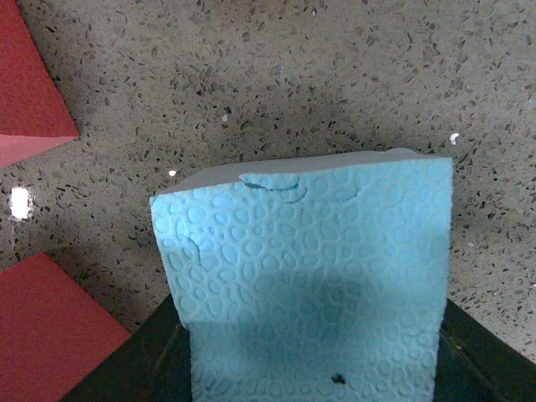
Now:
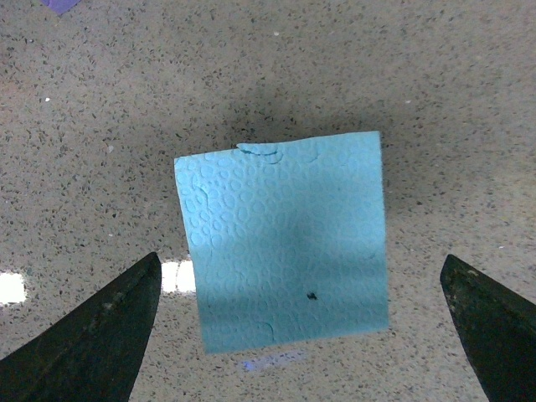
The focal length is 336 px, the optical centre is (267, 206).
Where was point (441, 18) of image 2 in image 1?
out of view
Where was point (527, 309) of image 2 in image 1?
on the gripper
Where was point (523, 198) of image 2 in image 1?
out of view
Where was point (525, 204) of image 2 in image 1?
out of view
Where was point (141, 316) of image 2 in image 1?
on the gripper
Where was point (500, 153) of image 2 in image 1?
out of view
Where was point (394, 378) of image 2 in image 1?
out of view
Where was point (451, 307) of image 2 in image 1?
on the gripper
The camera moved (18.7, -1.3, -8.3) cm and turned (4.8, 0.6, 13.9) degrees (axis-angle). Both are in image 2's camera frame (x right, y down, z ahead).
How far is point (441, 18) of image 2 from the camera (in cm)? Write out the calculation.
Same point in image 1: out of view, so can't triangulate
Depth by eye ~ 21.5 cm
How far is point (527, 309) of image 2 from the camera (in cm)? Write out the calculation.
Same point in image 1: it moves with the camera, so can't triangulate
Depth by eye ~ 7.5 cm
